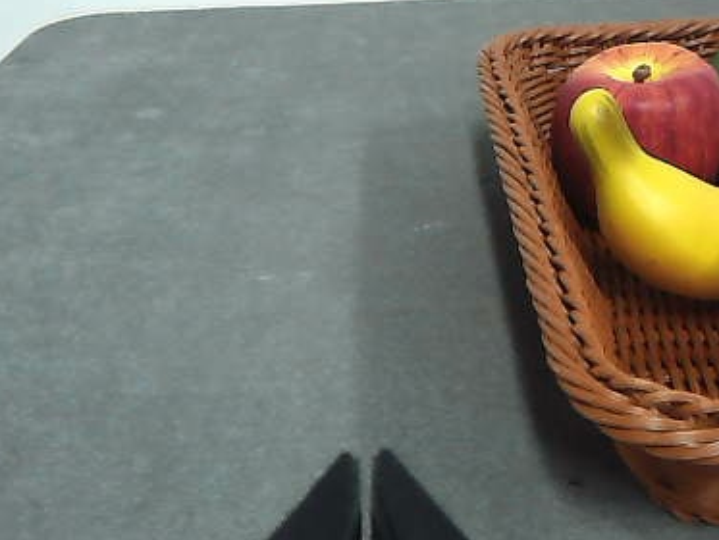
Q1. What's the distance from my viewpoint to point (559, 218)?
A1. The depth is 0.295 metres.

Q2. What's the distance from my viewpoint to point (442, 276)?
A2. The depth is 0.367 metres.

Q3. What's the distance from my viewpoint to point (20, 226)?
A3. The depth is 0.420 metres.

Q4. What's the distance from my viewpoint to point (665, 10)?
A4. The depth is 0.649 metres.

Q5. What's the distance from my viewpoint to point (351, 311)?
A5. The depth is 0.350 metres.

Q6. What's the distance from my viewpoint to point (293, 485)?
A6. The depth is 0.274 metres.

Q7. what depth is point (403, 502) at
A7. 0.104 metres or so.

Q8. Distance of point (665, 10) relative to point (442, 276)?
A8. Best guess: 0.394 metres.

